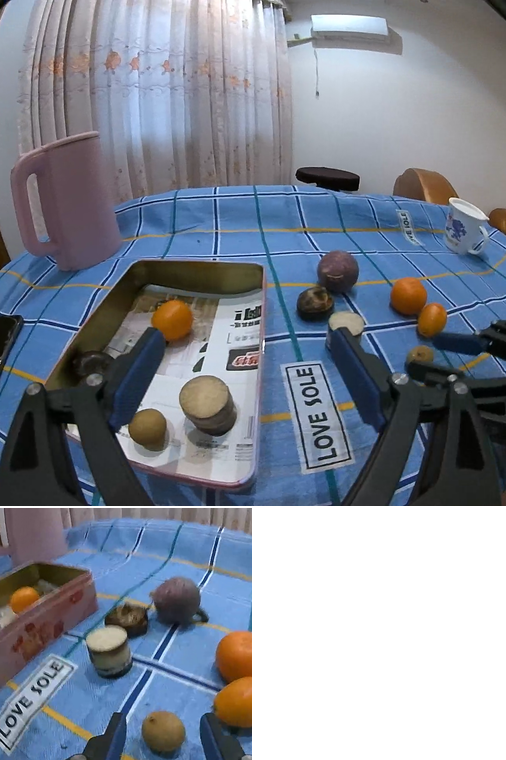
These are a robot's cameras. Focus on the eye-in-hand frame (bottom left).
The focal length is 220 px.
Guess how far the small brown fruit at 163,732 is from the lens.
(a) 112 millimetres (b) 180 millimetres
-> a
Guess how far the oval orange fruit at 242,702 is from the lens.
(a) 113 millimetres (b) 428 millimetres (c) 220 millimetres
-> a
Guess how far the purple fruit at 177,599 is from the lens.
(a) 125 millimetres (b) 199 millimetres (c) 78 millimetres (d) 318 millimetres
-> b
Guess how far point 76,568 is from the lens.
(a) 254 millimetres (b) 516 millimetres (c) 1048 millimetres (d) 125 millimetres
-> a
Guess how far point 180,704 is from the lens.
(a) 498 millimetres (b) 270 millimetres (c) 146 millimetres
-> c
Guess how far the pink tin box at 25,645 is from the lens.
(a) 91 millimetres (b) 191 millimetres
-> b
